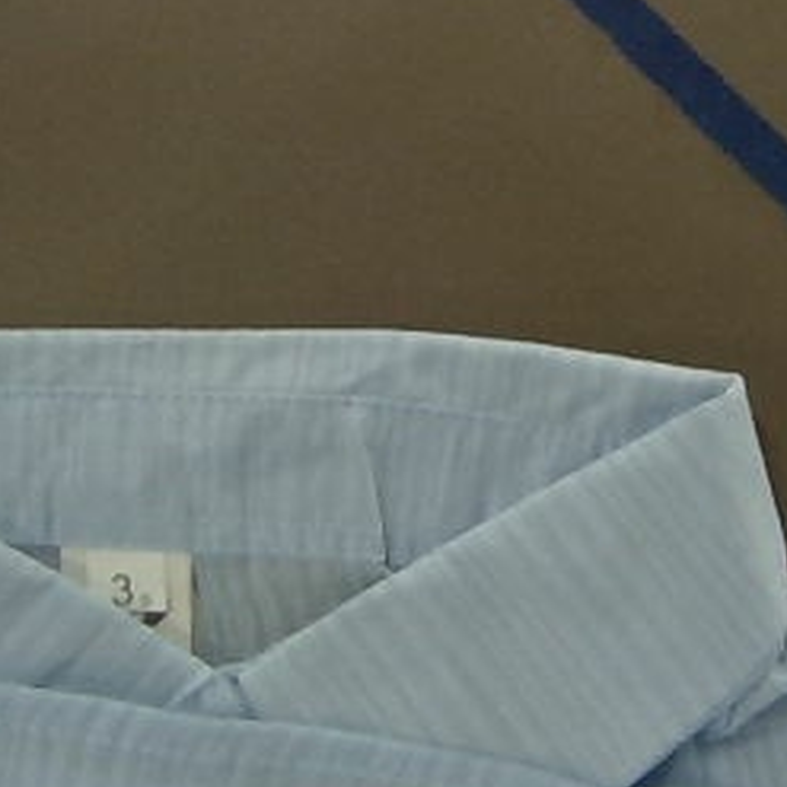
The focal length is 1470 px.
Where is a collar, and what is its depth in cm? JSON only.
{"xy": [559, 511], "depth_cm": 24.3}
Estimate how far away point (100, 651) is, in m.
0.240
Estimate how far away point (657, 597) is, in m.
0.241
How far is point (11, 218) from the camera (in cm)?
28.3
